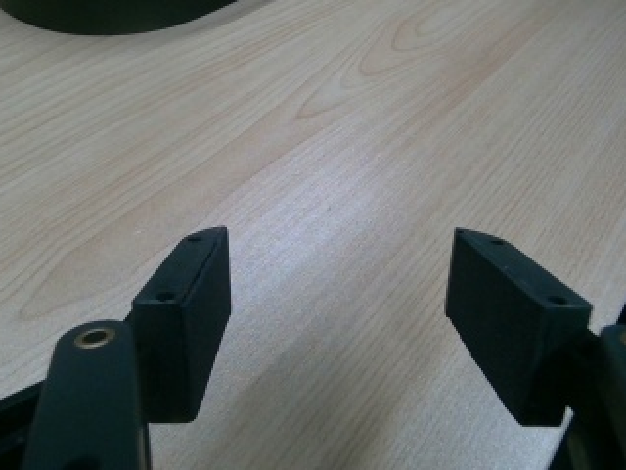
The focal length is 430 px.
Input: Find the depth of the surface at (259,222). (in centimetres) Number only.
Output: 15.3
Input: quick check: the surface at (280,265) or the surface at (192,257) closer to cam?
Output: surface at (192,257)
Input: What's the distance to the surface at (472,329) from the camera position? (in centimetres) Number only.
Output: 9.1
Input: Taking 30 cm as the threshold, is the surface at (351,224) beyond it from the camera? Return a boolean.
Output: false
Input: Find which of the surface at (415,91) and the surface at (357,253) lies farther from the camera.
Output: surface at (415,91)
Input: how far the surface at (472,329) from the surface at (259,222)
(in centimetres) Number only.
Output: 8.5
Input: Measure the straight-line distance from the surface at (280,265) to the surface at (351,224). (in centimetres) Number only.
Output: 3.1
